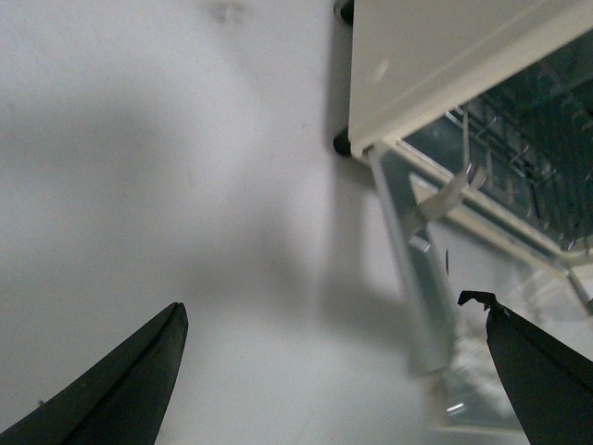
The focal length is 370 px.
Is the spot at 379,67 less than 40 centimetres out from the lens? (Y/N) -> Y.
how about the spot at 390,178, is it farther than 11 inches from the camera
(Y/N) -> N.
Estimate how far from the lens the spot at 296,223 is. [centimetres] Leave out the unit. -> 21.8
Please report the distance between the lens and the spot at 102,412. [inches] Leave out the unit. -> 2.6
